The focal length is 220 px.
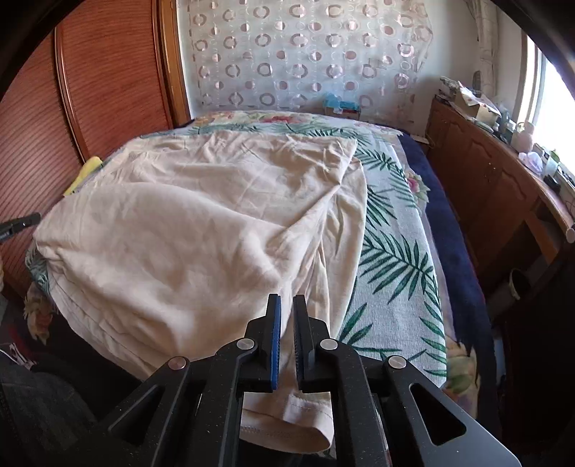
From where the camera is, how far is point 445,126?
4.089 ft

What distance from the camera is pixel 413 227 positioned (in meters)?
0.22

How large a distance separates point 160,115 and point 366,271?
1454mm

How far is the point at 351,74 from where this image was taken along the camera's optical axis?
1465 millimetres

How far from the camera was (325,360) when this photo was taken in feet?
0.24

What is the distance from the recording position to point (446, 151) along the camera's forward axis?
1290 mm

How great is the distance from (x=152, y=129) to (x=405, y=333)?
1.46 m

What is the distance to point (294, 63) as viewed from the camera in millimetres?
1479

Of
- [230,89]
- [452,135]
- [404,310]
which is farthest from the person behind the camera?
[230,89]

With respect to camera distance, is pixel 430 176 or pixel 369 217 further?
pixel 430 176

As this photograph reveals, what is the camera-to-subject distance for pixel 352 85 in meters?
1.54

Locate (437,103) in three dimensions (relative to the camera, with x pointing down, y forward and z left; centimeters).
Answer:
(-122.3, 128.2, -131.1)

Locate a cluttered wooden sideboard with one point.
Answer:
(503, 179)

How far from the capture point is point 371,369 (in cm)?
6.8

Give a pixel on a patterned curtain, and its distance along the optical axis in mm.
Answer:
(306, 54), 1390 mm

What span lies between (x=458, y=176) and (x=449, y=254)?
1.02 m

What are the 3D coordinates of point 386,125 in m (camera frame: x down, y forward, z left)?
(-1.123, 1.725, -0.946)

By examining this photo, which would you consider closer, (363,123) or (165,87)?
(165,87)

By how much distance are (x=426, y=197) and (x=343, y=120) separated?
845 mm
